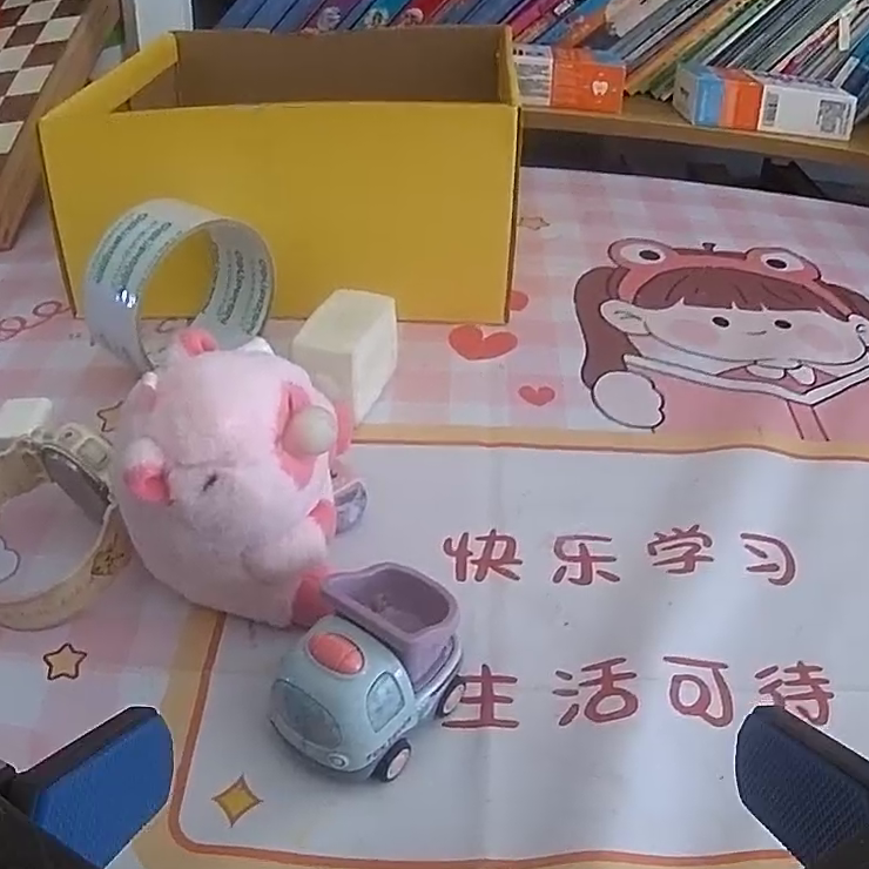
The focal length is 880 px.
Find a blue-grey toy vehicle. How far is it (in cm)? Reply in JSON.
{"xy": [377, 665], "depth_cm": 23.5}
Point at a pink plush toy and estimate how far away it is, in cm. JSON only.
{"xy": [228, 437], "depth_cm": 22.3}
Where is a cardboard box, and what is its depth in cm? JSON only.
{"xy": [371, 150], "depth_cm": 37.9}
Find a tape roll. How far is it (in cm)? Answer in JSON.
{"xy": [142, 235], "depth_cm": 34.9}
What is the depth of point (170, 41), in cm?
52.1
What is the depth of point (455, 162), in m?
0.382
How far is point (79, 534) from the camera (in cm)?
32.4
